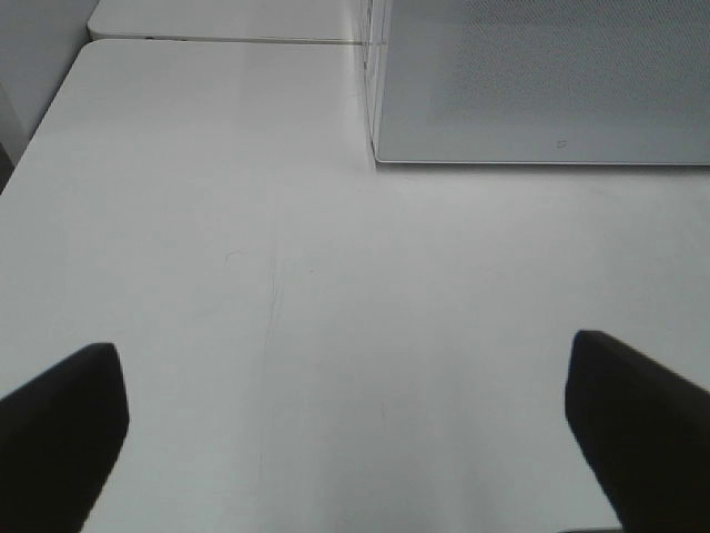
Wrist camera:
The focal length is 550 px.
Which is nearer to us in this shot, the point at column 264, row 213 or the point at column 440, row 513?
the point at column 440, row 513
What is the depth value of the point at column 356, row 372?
394 mm
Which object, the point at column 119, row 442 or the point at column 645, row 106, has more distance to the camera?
the point at column 645, row 106
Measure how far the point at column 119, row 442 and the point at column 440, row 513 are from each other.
267 mm
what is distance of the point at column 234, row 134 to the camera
574 mm
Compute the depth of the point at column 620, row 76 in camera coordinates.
472 mm
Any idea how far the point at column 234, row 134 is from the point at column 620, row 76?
368 mm
